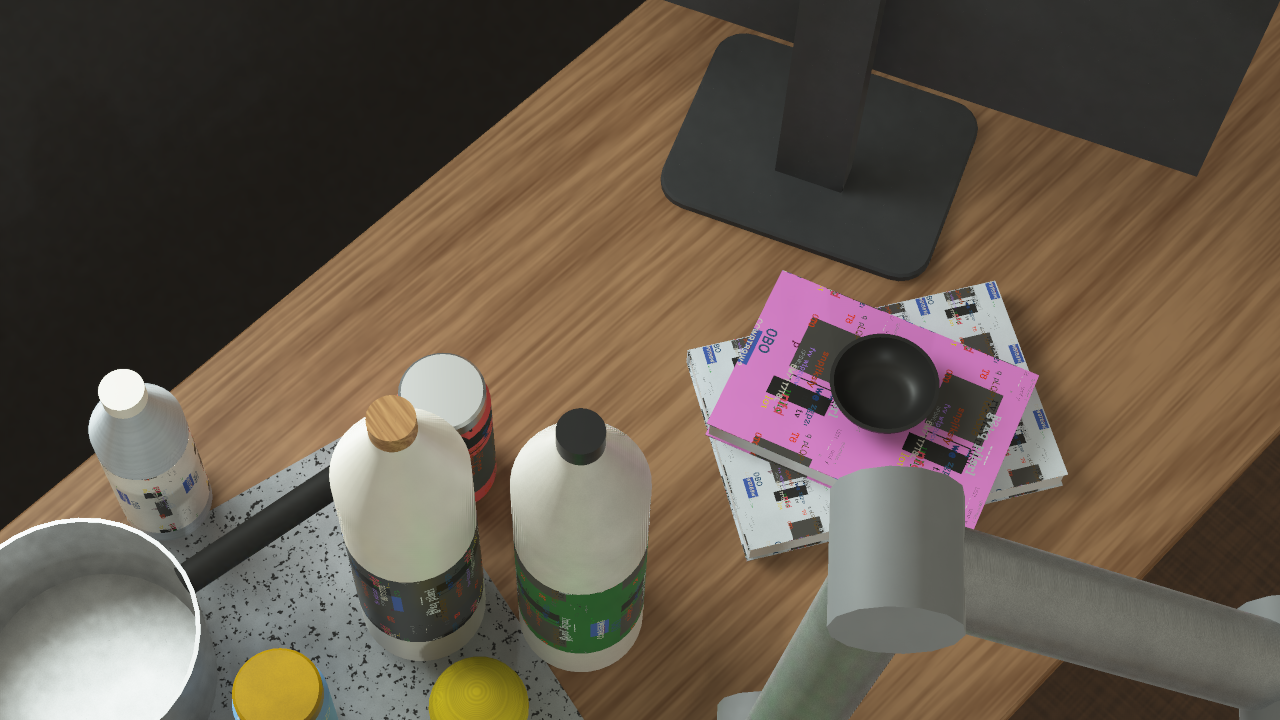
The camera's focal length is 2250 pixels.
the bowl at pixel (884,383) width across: 0.08 m.
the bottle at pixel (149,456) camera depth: 1.50 m.
